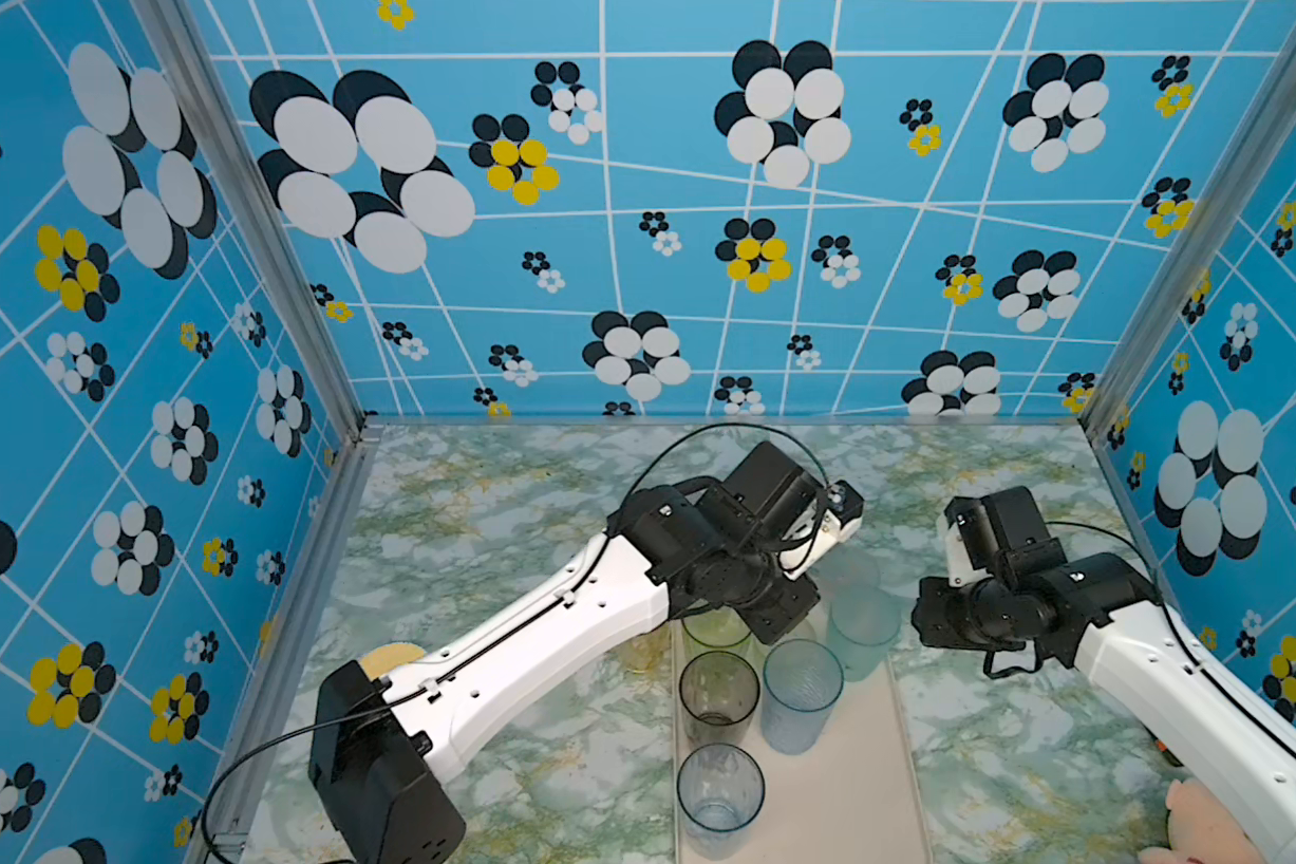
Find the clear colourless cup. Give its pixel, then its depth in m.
(846, 567), 0.977 m
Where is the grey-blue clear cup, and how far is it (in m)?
(718, 799), 0.842 m
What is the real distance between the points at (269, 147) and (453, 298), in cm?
27.7
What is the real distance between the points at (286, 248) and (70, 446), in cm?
41.6
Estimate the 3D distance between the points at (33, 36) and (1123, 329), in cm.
130.1
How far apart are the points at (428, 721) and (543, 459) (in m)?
0.76
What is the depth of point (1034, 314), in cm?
111.6
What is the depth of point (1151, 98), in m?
0.89
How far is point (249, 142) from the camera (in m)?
0.92
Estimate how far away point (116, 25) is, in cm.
75.2
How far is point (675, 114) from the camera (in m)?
0.91
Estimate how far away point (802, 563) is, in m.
0.64
